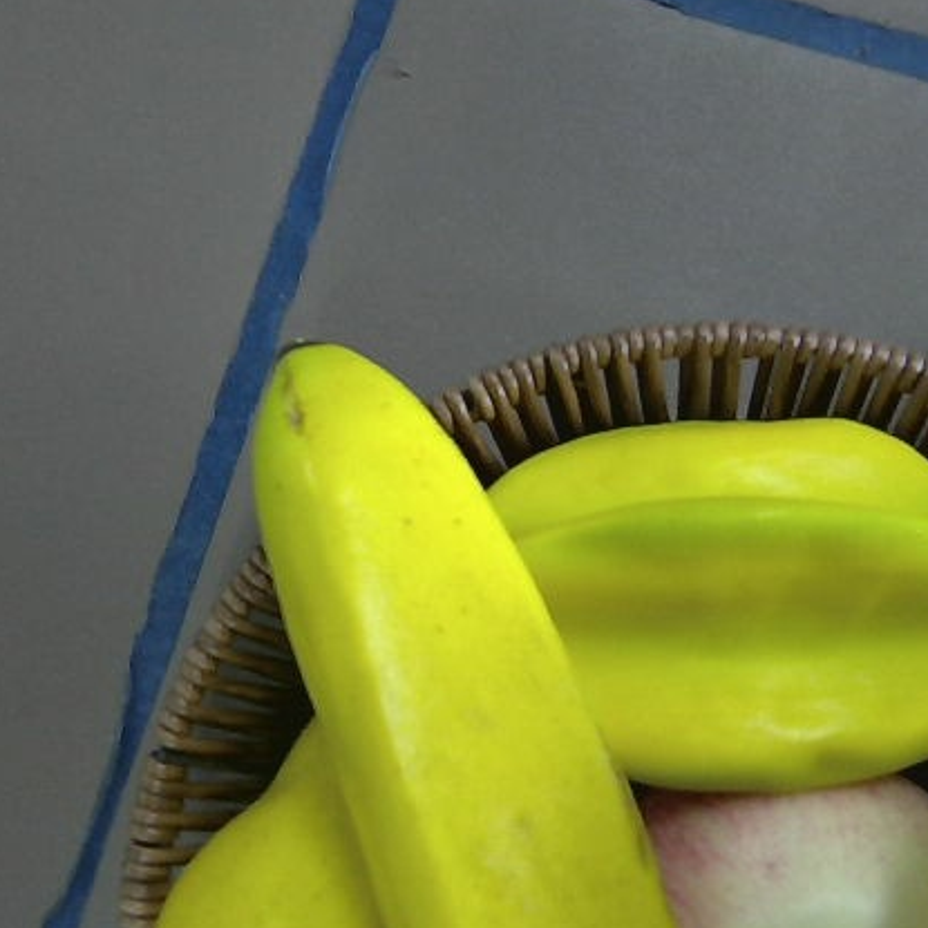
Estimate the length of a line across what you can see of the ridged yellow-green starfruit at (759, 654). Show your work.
Actual size ≈ 6.5 cm
Opposite edges: (754, 424), (762, 791)
Apparent size = √((762 - 754)² + (791 - 424)²) = 367 px
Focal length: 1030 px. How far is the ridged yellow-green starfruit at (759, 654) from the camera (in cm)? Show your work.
Depth = focal length × actual size / apparent size = 1030 × 6.5 / 367 = 18.2 cm
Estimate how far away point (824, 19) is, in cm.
24.4
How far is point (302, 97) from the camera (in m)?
0.252
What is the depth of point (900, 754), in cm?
16.9
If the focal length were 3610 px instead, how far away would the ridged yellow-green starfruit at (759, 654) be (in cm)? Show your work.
Depth = focal length × actual size / apparent size = 3610 × 6.5 / 367 = 63.9 cm
